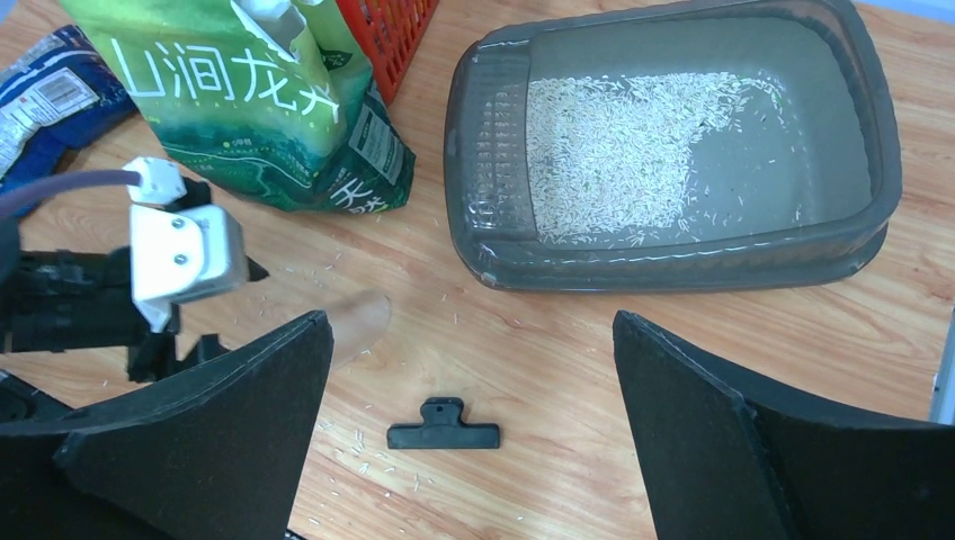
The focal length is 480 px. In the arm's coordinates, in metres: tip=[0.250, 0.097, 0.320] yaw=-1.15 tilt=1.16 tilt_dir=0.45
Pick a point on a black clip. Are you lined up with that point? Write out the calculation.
Black clip: pixel (443, 433)
Where the gripper would land if lowered vertically: (496, 380)
Gap right in the picture ≈ -0.048 m
Gap up in the picture ≈ -0.045 m
Picture right, in the arm's axes = (cos(yaw), sin(yaw)) = (cos(-1.15), sin(-1.15)) = (0.408, -0.913)
Picture up, in the arm's axes = (-sin(yaw), cos(yaw)) = (0.913, 0.408)
Move = gap right · picture right + gap up · picture up = -0.048 · (0.408, -0.913) + (-0.045) · (0.913, 0.408) = (-0.061, 0.025) m
New position = tip + move = (0.250, 0.097) + (-0.061, 0.025) = (0.189, 0.122) m
Length of the move = √((-0.061)² + 0.025²) = 0.066 m
Lined up (within 0.02 m)? 0.066 ≥ 0.02, so no
